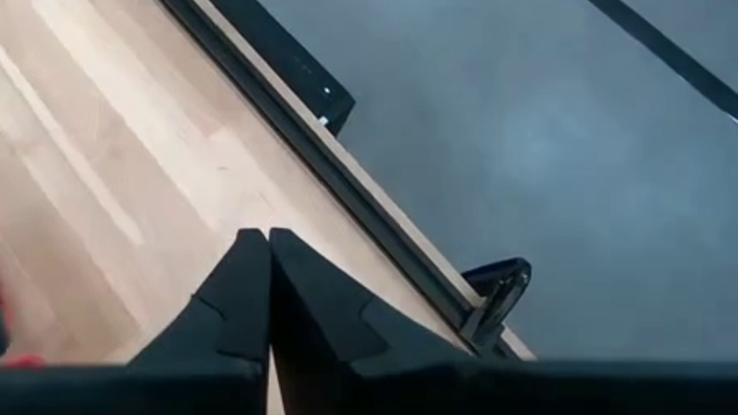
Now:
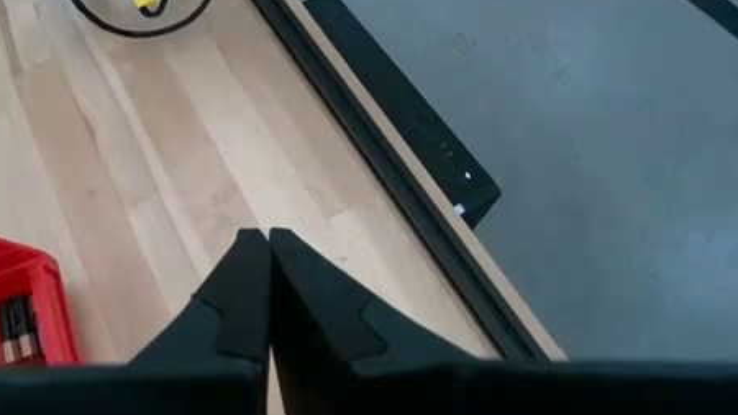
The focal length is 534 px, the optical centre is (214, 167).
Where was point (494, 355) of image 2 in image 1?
[353, 225]
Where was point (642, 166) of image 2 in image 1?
[465, 67]
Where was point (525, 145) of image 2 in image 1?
[373, 60]
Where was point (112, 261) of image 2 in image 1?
[16, 207]
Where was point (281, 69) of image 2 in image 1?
[147, 9]
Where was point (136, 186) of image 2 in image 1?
[28, 134]
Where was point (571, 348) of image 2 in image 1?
[425, 228]
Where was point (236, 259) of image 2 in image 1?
on the gripper
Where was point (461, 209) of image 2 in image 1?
[325, 120]
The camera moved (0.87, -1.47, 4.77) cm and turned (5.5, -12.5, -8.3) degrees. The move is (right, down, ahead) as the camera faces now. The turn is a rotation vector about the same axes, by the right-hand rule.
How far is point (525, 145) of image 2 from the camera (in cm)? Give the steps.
Same point in image 1: (373, 60)
Lens distortion: small
Corrected for the turn = (373, 60) rotated by (-5.5, 12.5, 8.3) degrees = (519, 140)
Shift in x = 519 − 525 = -6 px, too small to triangulate
Depth by eye ≈ 131.5 cm
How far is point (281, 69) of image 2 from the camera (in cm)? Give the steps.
Same point in image 1: (147, 9)
Lens distortion: small
Corrected for the turn = (147, 9) rotated by (-5.5, 12.5, 8.3) degrees = (283, 64)
Shift in y = 64 − 69 = -5 px, too small to triangulate
Depth by eye ≈ 48.2 cm
